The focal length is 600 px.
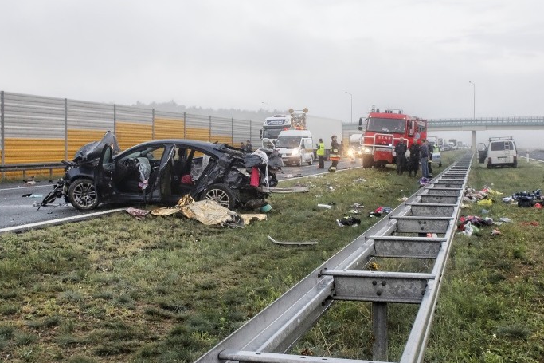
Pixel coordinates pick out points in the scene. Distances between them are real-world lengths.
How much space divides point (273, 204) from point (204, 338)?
31.7 feet

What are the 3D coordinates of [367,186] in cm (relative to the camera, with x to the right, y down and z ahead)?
(333, 17, 2085)

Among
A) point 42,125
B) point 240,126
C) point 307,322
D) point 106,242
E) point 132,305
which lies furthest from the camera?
point 240,126

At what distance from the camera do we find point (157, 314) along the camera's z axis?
5.72 m

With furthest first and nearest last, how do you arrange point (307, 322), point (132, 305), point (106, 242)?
point (106, 242), point (132, 305), point (307, 322)

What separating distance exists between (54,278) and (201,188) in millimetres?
5611

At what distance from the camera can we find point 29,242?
8475mm

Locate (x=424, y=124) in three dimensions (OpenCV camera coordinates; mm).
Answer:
(9815, -3701, 38632)

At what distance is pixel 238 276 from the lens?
735 centimetres

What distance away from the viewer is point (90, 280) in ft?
21.8

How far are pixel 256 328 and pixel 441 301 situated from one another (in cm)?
322

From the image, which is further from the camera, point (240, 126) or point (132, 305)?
point (240, 126)

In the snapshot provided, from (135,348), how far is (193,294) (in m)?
1.63

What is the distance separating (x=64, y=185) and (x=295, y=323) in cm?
1028

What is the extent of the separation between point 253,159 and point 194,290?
5899 mm

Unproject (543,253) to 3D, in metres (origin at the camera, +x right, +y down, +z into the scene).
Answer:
(3.89, 1.03, 8.61)

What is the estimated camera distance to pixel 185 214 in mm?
11363

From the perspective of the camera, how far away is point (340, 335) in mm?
4984

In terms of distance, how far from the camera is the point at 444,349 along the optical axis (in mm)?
4557

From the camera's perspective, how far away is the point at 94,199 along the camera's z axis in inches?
485

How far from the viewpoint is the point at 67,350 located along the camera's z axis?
465 cm

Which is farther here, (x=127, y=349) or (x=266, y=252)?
(x=266, y=252)
